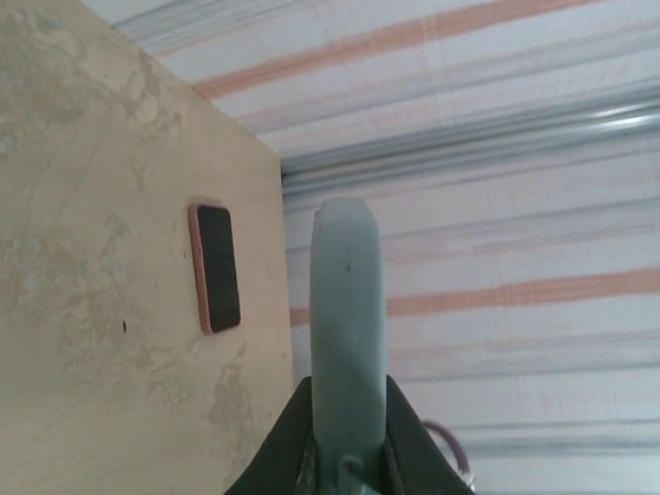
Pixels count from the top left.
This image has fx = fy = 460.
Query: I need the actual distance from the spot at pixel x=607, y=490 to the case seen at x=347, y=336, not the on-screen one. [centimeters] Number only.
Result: 76.4
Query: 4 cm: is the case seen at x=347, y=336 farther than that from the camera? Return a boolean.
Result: True
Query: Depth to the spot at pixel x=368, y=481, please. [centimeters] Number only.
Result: 7.4
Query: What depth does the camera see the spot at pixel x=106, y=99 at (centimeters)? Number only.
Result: 41.6
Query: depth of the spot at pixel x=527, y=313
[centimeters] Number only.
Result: 70.4
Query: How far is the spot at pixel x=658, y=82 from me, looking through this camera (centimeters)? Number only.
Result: 62.1
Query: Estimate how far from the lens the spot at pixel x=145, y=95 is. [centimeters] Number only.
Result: 47.1
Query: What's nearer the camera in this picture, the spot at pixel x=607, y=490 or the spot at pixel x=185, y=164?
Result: spot at pixel x=185, y=164
